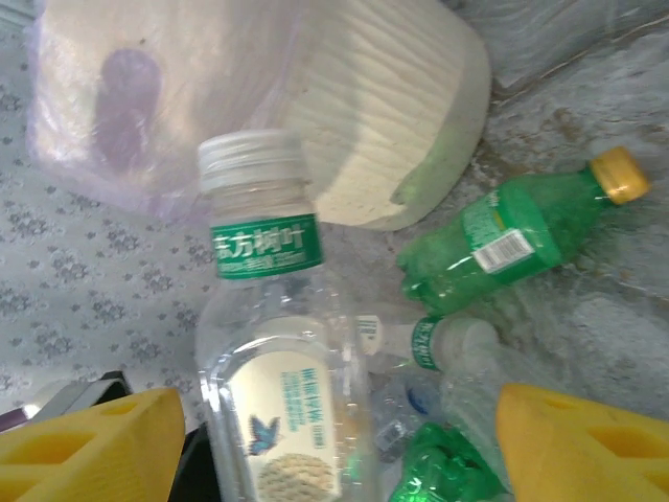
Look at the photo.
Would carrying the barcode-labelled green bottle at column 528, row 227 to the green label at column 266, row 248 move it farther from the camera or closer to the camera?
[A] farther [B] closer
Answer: [B]
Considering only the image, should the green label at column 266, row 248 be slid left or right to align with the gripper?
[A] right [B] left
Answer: [A]
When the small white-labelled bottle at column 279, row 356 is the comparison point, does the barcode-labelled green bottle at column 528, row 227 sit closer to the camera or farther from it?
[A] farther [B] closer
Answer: [A]
